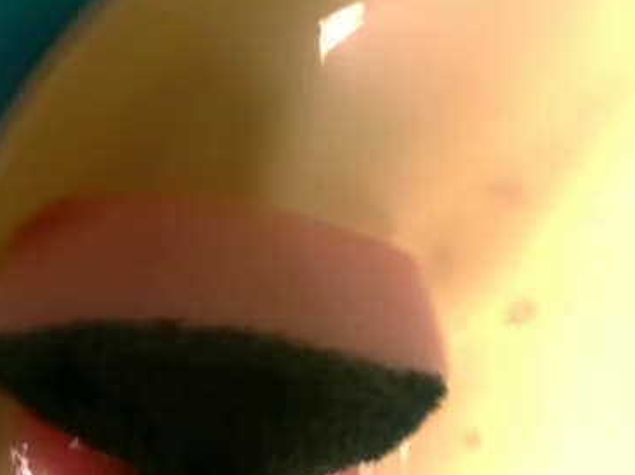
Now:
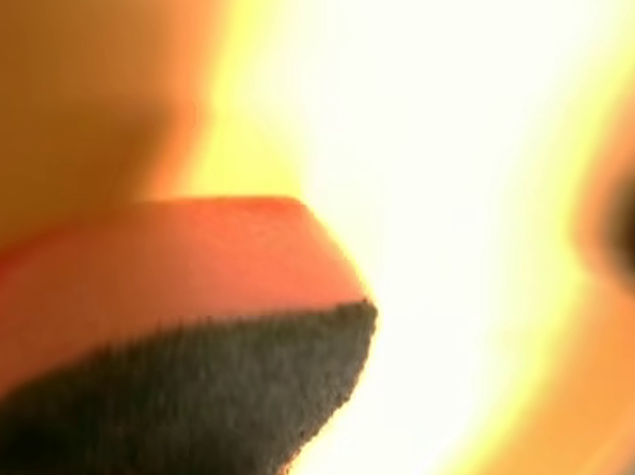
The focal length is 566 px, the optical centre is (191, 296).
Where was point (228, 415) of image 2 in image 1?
moved
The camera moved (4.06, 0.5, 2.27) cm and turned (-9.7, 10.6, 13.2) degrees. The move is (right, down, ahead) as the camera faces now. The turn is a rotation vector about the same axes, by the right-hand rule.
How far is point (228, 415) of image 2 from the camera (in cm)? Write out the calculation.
Same point in image 1: it moved, so can't triangulate
Depth ≈ 6.6 cm
